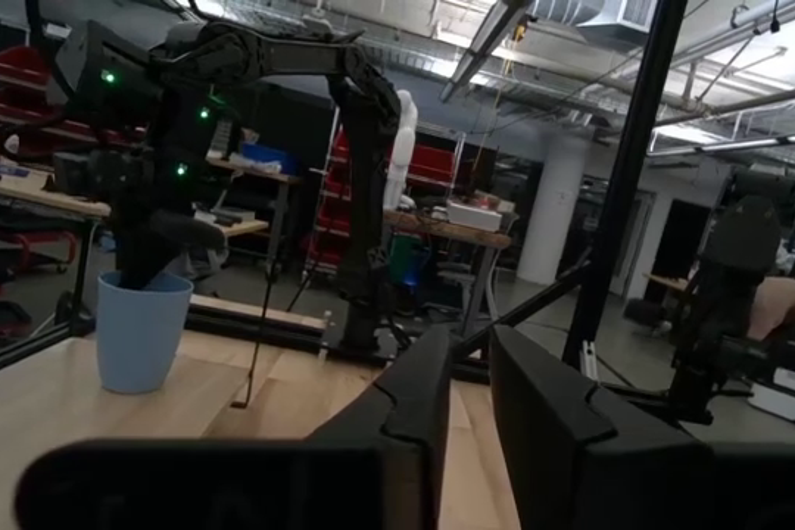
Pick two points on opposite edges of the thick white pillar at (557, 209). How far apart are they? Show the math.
Actual span ≈ 40.1 cm
Edges: (534, 204), (571, 213)
Span in the image = √((571 − 534)² + (213 − 204)²) = 38 px
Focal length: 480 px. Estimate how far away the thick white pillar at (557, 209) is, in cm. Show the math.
Depth = focal length × actual span / span in the image = 480 × 40.1 / 38 = 506.5 cm
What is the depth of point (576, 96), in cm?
494.9
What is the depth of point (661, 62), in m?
0.739
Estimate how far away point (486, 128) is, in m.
5.093
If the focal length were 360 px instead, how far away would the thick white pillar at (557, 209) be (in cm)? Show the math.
Depth = focal length × actual span / span in the image = 360 × 40.1 / 38 = 379.9 cm
